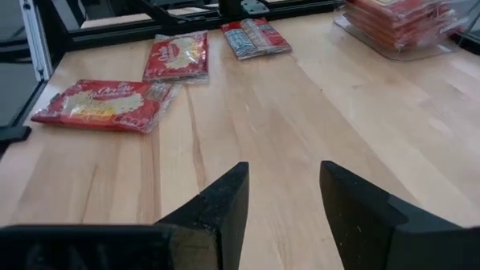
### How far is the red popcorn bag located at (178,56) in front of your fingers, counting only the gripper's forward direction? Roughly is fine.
Something like 37 centimetres.

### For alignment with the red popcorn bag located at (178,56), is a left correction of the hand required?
yes

